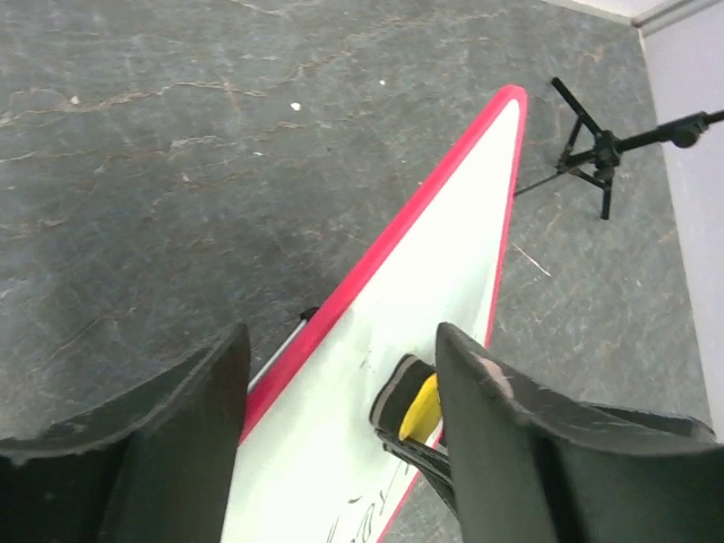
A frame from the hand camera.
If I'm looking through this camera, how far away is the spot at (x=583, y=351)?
Maybe 58.2 centimeters.

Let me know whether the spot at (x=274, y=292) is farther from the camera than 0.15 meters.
yes

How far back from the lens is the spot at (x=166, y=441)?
I'd say 7.6 centimeters.

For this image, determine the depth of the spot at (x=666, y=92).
Roughly 76.9 centimeters.

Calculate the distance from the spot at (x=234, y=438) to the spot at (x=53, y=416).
Just about 21.7 centimeters.

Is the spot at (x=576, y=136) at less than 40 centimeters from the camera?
no

